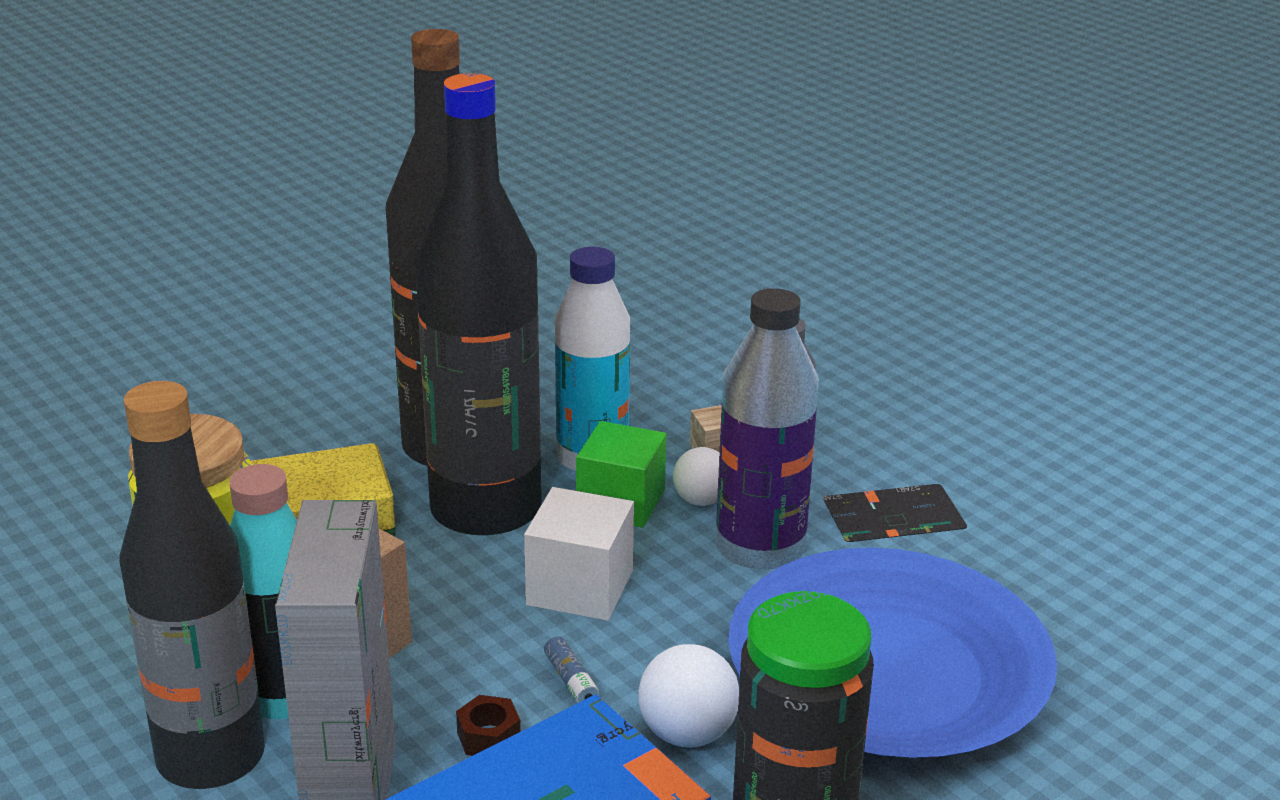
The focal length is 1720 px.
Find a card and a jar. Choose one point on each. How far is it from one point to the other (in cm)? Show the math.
Card: at (894, 512), depth ≈ 116.4 cm
Jar: at (803, 700), depth ≈ 82.5 cm
Gap across the image ≈ 11.6 cm
Depth gap = 116.4 - 82.5 = 33.9 cm
Distance = √(gap across the image² + depth gap²) = √(11.6² + 33.9²) = 35.8 cm
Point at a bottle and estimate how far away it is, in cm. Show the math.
Position in the image: (767, 438)
Edge pixels: (721, 425), (814, 431)
Apparent span = √((814 - 721)² + (431 - 425)²) = 93 px
True span ≈ 5.8 cm
Distance from the camera = focal length × true span / apparent span = 1720 × 5.8 / 93 = 107.3 cm
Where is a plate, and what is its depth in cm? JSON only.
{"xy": [927, 647], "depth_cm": 103.7}
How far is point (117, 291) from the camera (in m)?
1.422
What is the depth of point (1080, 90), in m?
1.850
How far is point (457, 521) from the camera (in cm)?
113.4
